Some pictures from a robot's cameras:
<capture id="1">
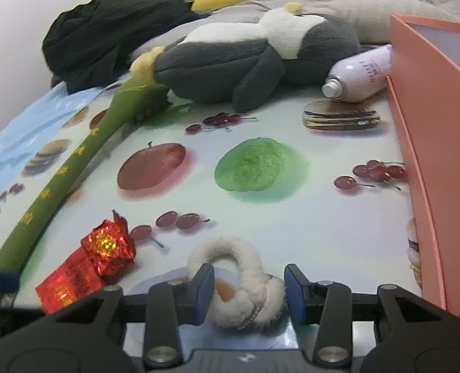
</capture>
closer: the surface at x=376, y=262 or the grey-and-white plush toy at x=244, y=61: the surface at x=376, y=262
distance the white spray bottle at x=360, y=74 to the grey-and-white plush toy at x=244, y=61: 146 mm
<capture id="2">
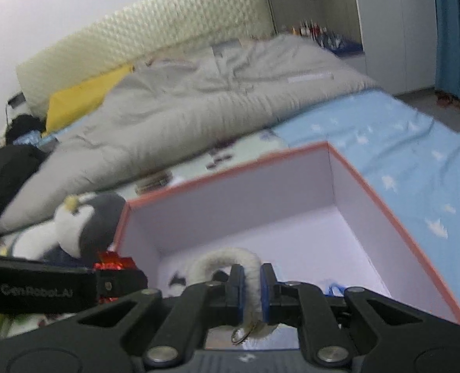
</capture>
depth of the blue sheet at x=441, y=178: 416 mm
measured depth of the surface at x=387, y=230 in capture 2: 261 mm
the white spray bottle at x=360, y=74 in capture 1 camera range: 313 mm
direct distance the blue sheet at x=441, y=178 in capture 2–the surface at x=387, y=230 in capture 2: 269 mm
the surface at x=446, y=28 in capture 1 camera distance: 245 mm
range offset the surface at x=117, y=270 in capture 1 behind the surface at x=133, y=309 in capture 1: 113 mm
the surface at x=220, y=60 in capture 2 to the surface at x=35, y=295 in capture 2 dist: 1173 mm
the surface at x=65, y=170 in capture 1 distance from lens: 303 mm
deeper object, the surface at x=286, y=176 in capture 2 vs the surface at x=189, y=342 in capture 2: the surface at x=286, y=176 in capture 2
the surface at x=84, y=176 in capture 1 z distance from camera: 339 mm
